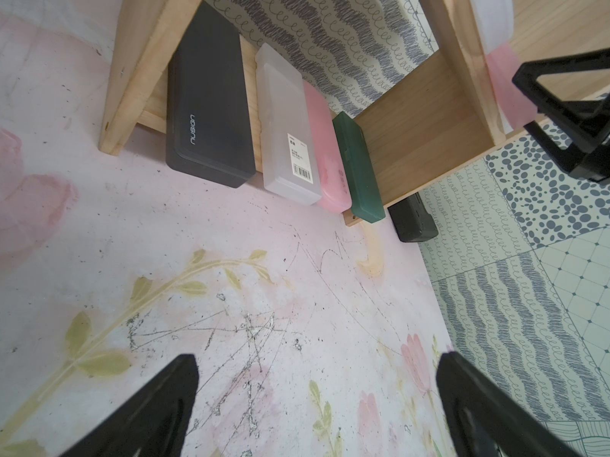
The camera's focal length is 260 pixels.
Depth check: is the dark green case at column 357, row 166 in front of the black case at column 209, row 102 from the camera's point of view?
1) Yes
2) No
2) No
Answer this for the image: the pink case at column 322, row 157 closer to the camera than the point at column 591, row 260?
1) No
2) Yes
2) Yes
I'd like the distance from the camera to the point at column 328, row 163.
1) 36.2 centimetres
2) 52.2 centimetres
1) 36.2 centimetres
Which is closer to the camera if you compare the point at column 131, row 111 and the point at column 359, row 192?
1) the point at column 359, row 192
2) the point at column 131, row 111
2) the point at column 131, row 111
What's the camera depth reading for the point at column 71, row 43?
1) 38.9 centimetres
2) 25.4 centimetres
2) 25.4 centimetres
